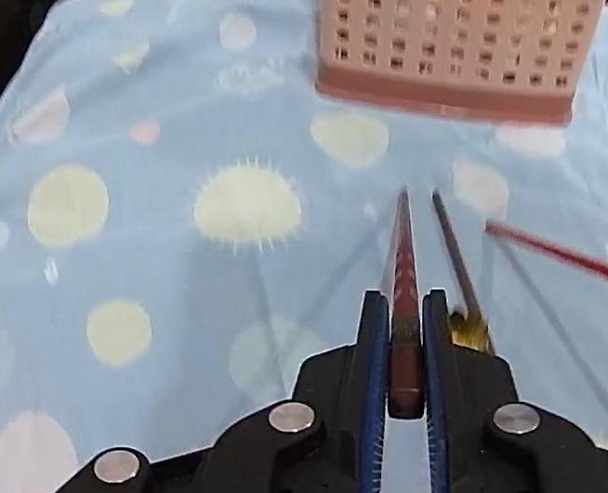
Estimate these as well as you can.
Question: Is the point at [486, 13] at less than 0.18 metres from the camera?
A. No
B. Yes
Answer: A

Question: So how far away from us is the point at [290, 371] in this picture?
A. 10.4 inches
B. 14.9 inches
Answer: A

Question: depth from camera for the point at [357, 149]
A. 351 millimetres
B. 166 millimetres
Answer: A

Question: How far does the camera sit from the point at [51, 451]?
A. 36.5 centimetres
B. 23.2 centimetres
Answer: B

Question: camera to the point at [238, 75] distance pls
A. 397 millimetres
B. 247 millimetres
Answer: A

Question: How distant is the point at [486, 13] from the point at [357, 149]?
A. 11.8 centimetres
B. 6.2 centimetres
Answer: A

